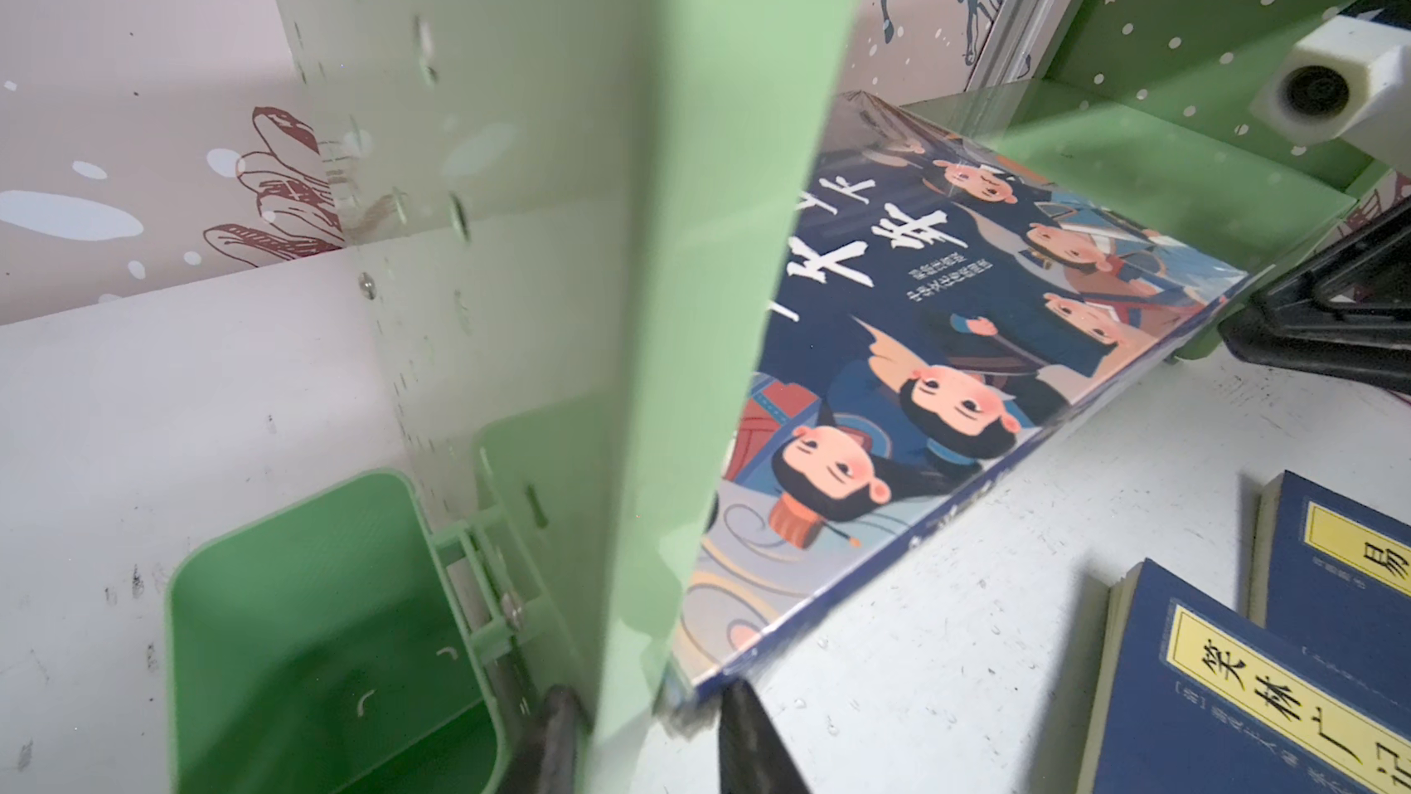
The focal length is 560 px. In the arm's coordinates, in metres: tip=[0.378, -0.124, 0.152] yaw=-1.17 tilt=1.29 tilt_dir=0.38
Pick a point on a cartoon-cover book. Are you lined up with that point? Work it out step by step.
Cartoon-cover book: pixel (975, 301)
Going straight down, the gripper lands at: (638, 708)
Error right in the picture ~ 0.100 m
Error up in the picture ~ 0.102 m
Picture right, in the arm's axes = (cos(yaw), sin(yaw)) = (cos(-1.17), sin(-1.17)) = (0.390, -0.921)
Picture up, in the arm's axes = (-sin(yaw), cos(yaw)) = (0.921, 0.390)
Move = error right * picture right + error up * picture up = 0.100 * (0.390, -0.921) + 0.102 * (0.921, 0.390) = (0.133, -0.052) m
Goal = tip + move = (0.378, -0.124) + (0.133, -0.052) = (0.511, -0.176) m
Distance to move = sqrt(0.133**2 + (-0.052)**2) = 0.143 m
Lined up (within 0.02 m)? 0.143 >= 0.02, so no
